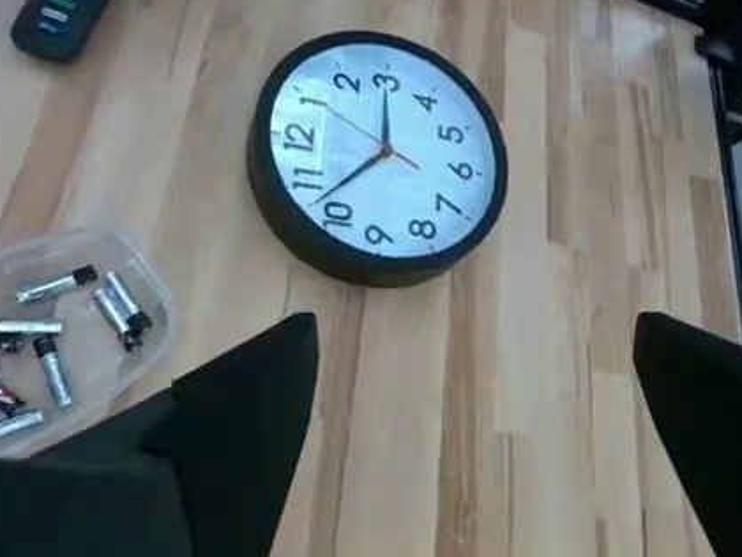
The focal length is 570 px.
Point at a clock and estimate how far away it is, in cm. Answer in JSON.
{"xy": [377, 158], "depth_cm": 44.9}
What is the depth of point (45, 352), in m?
0.358
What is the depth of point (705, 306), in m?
0.611
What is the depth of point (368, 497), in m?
0.408
